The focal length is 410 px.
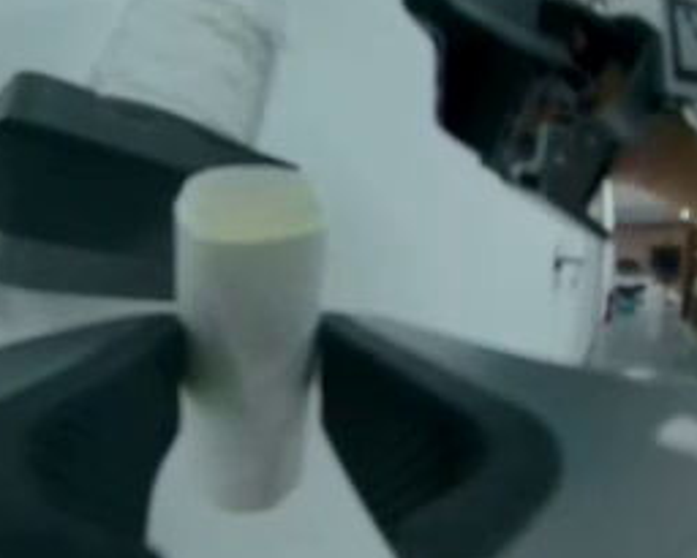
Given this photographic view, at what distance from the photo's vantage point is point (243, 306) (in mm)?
89

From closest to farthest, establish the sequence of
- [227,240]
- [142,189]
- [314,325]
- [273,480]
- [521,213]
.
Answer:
1. [227,240]
2. [314,325]
3. [273,480]
4. [142,189]
5. [521,213]

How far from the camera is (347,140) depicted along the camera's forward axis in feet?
1.388

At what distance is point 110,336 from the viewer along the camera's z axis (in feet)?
0.249

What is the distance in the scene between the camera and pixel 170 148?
16.6 cm

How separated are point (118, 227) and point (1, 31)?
144mm

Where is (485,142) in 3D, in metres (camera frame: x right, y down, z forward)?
(0.090, -0.081, 0.255)

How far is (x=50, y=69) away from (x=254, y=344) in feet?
0.707

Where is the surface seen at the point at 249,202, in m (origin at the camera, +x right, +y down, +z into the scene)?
(-0.022, -0.017, 0.091)

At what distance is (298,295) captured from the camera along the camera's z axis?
0.095 m

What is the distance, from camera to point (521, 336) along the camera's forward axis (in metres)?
1.234

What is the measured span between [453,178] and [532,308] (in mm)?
785

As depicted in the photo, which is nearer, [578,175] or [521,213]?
[578,175]

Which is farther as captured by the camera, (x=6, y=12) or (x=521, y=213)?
(x=521, y=213)

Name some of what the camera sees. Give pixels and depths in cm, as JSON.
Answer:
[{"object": "tube", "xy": [249, 327], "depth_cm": 9.3}, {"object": "holder", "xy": [88, 208], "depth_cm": 21.9}, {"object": "roll", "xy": [191, 36], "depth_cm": 16.2}]

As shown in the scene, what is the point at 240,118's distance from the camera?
0.192 m

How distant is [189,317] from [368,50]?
1.457 ft

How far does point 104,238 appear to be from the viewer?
0.233 metres
